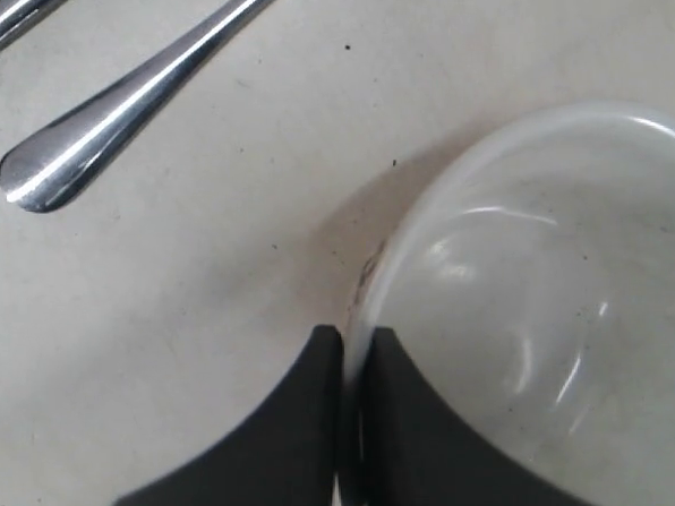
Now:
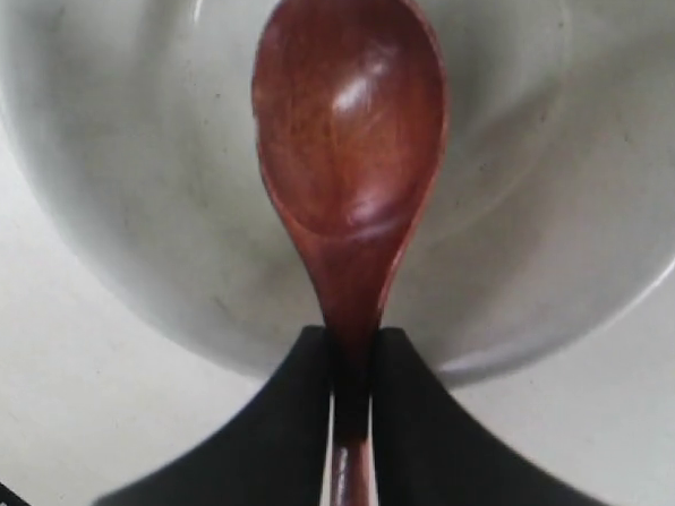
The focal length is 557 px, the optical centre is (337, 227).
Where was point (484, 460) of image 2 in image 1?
on the gripper
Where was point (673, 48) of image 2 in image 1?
out of view
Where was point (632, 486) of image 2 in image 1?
out of view
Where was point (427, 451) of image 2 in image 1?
on the gripper
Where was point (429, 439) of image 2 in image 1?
on the gripper
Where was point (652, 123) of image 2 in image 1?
out of view
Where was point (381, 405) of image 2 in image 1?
on the gripper
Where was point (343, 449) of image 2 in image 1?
moved
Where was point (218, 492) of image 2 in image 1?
on the gripper
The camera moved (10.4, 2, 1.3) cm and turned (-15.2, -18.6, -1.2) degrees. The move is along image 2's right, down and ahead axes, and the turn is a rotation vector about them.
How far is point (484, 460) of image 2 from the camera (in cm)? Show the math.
Same point in image 1: it moves with the camera, so can't triangulate
Depth ≈ 7.0 cm
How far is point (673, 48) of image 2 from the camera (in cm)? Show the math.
Same point in image 1: out of view, so can't triangulate
Depth ≈ 9.8 cm
